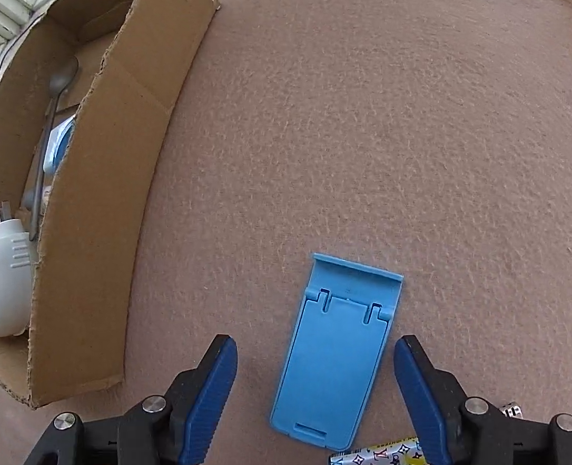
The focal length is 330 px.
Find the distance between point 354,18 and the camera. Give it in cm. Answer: It's about 15.2 centimetres away.
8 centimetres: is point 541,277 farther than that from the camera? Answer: Yes.
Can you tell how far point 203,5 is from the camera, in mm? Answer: Maybe 164 millimetres.
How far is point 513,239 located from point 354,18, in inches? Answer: roughly 5.6 inches
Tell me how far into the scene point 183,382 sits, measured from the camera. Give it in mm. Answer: That's 86 millimetres.
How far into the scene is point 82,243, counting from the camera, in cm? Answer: Point 82,243 sits about 11.8 centimetres away.
